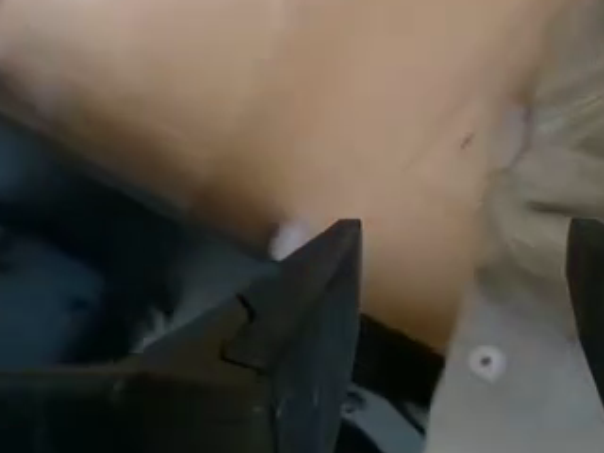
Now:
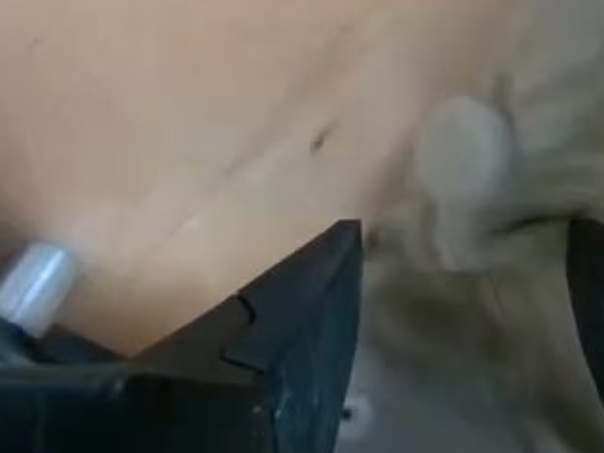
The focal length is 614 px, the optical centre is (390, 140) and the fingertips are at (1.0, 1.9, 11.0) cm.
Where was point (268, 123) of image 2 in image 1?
[431, 134]
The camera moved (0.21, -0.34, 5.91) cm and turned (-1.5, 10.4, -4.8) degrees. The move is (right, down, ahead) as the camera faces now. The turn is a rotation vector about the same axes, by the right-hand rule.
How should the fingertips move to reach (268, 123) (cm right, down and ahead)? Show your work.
In image 1: (431, 134)
Lens distortion: small
Corrected for the turn = (431, 134) rotated by (1.5, -10.4, 4.8) degrees = (320, 117)
Parallax in x = 320 − 268 = 52 px
Pixels from centre = 320 − 390 = -70 px
Depth = (focal length × move right − pixels from centre × move ahead) ÷ parallax = (614 × 0.21 − (-70) × 5.91) ÷ 52 = (128.94 − (-413.7)) ÷ 52 = 542.64 ÷ 52 = 10.4 cm
Right of the camera = (x − centre x) × depth ÷ focal length = (268 − 390) × 10.4 ÷ 614 = -2.1 cm
Down from the camera = (y − centre y) × depth ÷ focal length = (123 − 140) × 10.4 ÷ 614 = -0.3 cm
Offset = (right, down, depth) − fingertips = (-2.1, -0.3, 10.4) − (1.0, 1.9, 11.0) = (-3.1, -2.2, -0.6) cm
Between the fingers? no
